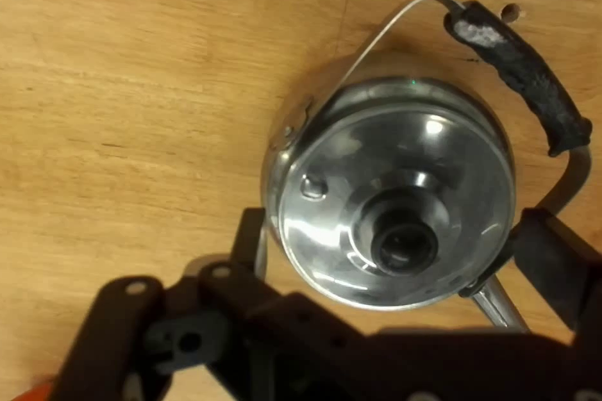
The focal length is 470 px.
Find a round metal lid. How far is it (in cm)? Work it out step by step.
Pixel: (396, 204)
Endpoints: (279, 205), (513, 205)
Size in the image = 513 - 279 = 234 px
Real size ≈ 9.3 cm
Distance = focal length * real size / size in the image = 470 * 9.3 / 234 = 18.7 cm
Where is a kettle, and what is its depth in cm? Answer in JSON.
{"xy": [388, 172], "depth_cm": 17.8}
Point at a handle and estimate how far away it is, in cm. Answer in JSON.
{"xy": [496, 49], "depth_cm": 17.3}
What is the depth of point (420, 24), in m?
0.228
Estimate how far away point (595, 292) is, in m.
0.100
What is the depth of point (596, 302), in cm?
9.5
